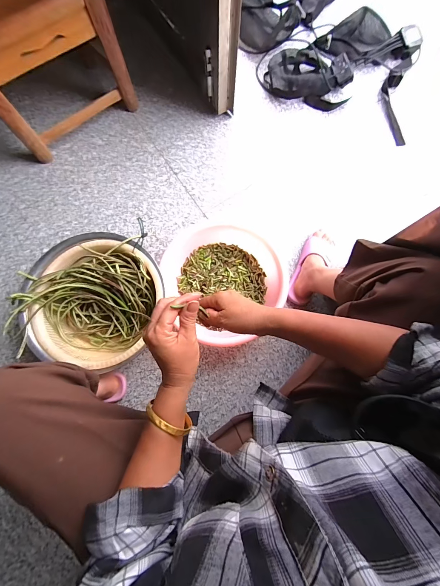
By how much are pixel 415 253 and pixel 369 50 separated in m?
0.998

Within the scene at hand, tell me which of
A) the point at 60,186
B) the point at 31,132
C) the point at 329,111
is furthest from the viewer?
the point at 329,111

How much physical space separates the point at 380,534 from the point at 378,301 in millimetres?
260

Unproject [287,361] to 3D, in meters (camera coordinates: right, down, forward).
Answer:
(0.185, 0.190, 0.726)

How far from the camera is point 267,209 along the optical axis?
82.5 centimetres

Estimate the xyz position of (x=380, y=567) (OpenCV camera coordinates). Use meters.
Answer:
(0.105, 0.180, 0.172)

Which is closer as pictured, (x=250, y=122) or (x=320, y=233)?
(x=320, y=233)

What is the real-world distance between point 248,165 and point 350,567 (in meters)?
0.926

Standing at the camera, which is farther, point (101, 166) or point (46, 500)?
point (101, 166)

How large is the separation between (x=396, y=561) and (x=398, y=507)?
0.119ft

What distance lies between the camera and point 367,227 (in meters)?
0.750

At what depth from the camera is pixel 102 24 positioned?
65.2 centimetres

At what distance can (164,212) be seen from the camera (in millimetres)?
814

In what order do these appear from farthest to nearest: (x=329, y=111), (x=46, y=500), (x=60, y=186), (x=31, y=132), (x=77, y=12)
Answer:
(x=329, y=111)
(x=60, y=186)
(x=31, y=132)
(x=77, y=12)
(x=46, y=500)

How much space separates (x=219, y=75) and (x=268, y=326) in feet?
2.521

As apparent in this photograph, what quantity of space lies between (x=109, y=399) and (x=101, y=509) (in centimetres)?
40.2

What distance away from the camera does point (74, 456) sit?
30.5 cm

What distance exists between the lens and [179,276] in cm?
74.4

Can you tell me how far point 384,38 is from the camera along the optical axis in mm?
936

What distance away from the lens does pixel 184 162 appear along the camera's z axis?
847 mm

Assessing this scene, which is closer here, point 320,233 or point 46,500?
point 46,500

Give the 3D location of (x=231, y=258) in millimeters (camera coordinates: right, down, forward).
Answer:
(32, -98, 750)

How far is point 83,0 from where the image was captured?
0.597 m
